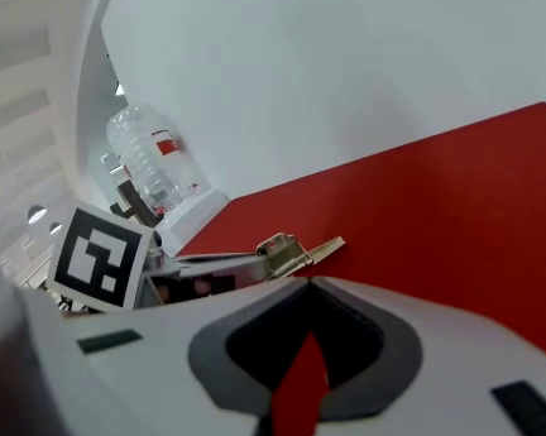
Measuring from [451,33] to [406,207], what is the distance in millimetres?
433

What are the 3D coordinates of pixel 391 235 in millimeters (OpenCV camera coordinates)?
(163, 30, 237)

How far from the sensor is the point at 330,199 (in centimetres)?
40.9

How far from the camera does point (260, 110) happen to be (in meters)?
0.542

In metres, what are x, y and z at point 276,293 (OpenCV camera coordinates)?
(0.001, 0.035, 0.088)

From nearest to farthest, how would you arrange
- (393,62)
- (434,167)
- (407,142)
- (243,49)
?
(434,167), (393,62), (407,142), (243,49)

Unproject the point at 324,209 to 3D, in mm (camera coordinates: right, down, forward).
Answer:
(107, -17, 391)

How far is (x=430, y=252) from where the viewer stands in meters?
0.181

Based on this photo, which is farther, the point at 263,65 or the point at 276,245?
the point at 263,65

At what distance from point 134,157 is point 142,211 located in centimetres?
165.5

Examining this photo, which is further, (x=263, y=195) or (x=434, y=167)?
(x=263, y=195)

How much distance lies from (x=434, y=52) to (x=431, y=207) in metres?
0.380

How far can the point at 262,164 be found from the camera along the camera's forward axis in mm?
671

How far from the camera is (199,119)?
2.240ft

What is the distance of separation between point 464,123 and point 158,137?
1.012m

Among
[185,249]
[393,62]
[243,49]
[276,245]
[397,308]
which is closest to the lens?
[397,308]

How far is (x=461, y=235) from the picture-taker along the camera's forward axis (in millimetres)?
162

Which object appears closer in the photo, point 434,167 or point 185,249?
point 434,167

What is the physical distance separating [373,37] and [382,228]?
0.440 m

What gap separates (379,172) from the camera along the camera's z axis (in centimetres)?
37.4

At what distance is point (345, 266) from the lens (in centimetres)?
24.9

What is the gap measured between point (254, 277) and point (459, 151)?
42.8 cm

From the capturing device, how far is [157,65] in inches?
24.35
